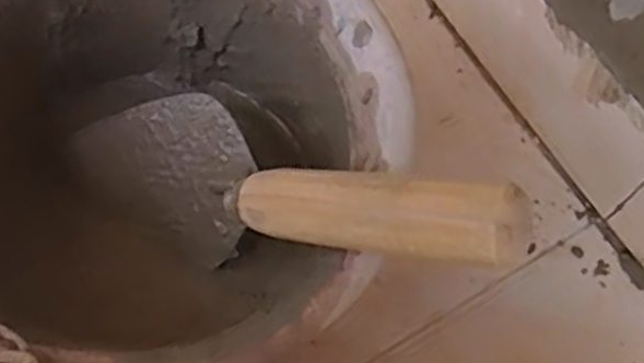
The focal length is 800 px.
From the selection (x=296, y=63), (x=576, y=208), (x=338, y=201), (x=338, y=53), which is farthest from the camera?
(x=576, y=208)

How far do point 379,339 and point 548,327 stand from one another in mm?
103

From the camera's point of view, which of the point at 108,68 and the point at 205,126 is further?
the point at 108,68

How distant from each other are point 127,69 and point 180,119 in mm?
85

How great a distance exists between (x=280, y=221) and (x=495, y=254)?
94mm

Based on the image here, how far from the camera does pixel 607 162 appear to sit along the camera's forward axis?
47.2 centimetres

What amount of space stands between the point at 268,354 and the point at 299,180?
0.235ft

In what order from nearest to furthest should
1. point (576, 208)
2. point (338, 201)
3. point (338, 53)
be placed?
point (338, 201) → point (338, 53) → point (576, 208)

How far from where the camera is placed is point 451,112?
52.9cm

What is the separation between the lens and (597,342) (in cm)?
47.7

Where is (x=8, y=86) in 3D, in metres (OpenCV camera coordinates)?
(-0.163, -0.049, 0.417)

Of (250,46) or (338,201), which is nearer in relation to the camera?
(338,201)

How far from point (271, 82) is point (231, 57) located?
1.13 inches

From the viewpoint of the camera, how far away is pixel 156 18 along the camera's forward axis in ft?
1.491

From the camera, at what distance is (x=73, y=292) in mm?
403

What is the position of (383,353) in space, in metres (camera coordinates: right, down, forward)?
(0.036, 0.102, 0.471)

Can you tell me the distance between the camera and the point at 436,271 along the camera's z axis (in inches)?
19.21

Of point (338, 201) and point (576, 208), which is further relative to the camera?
point (576, 208)

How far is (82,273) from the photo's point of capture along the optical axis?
40.9 cm

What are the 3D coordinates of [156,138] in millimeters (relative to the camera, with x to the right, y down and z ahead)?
(-87, -23, 423)

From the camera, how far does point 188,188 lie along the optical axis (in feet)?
1.374

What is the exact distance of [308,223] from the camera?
0.326 m

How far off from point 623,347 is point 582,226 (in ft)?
0.258
